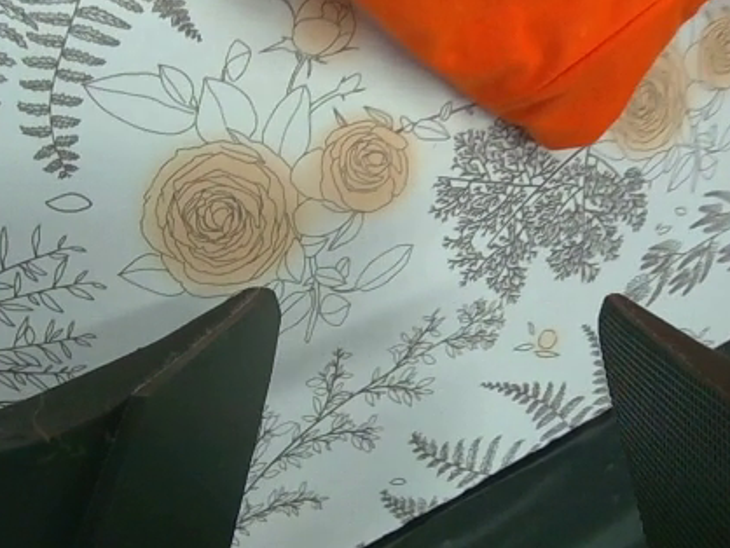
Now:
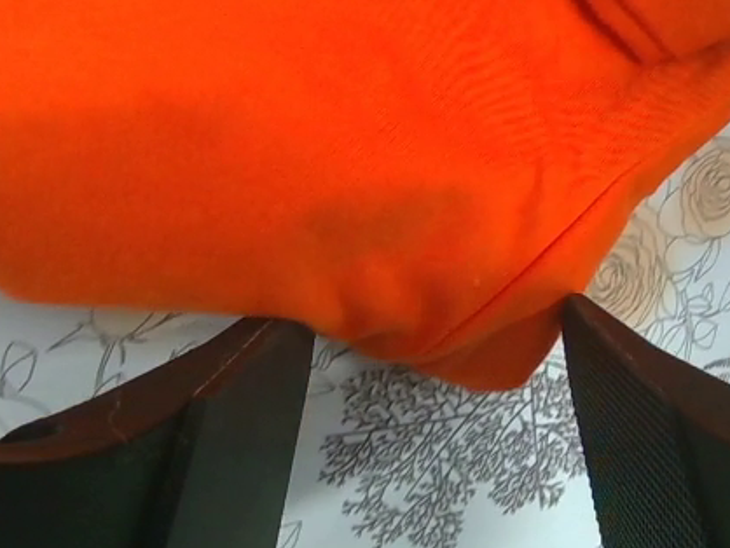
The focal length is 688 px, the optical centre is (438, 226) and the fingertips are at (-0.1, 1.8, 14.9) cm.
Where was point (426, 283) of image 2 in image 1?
[548, 29]
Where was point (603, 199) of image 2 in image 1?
out of view
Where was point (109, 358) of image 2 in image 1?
[298, 72]
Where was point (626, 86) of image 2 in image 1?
out of view
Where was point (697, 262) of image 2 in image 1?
[707, 105]
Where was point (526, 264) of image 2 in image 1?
[616, 29]
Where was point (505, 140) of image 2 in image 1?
out of view
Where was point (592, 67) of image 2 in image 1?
out of view
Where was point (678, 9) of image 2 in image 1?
out of view
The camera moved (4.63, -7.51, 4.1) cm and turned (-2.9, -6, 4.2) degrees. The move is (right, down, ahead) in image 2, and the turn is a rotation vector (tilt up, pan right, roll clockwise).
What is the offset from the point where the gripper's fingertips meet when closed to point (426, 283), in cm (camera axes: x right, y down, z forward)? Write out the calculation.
Match in image 1: (548, 29)
Lens distortion: small
Without the rotation = (548, 29) rotated by (2.9, 6, -4.2) degrees = (609, -25)
Disparity in y = -25 - 283 = -308 px
Pixels from centre = -25 - 226 = -251 px
Depth = (focal length * move down - pixels from centre * move ahead) / disparity = (688 * (-7.51) - (-251) * 4.1) / (-308) = (-5166.88 - (-1029.1)) / (-308) = -4137.78 / (-308) = 13.4 cm
Right of the camera = (x - centre x) * depth / focal length = (426 - 438) * 13.4 / 688 = -0.2 cm
Down from the camera = (y - centre y) * depth / focal length = (283 - 226) * 13.4 / 688 = 1.1 cm
From the fingertips = (right, down, depth) - fingertips = (-0.2, 1.1, 13.4) - (-0.1, 1.8, 14.9) = (-0.1, -0.7, -1.5) cm
Between the fingers? maybe
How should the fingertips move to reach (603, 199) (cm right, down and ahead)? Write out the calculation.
Match in image 1: out of view, so can't triangulate
Depth: about 14.0 cm
Right of the camera = (x - centre x) * depth / focal length = (603 - 438) * 14.0 / 688 = 3.4 cm
Down from the camera = (y - centre y) * depth / focal length = (199 - 226) * 14.0 / 688 = -0.5 cm
From the fingertips = (right, down, depth) - fingertips = (3.4, -0.5, 14.0) - (-0.1, 1.8, 14.9) = (3.5, -2.3, -0.9) cm
Between the fingers? no
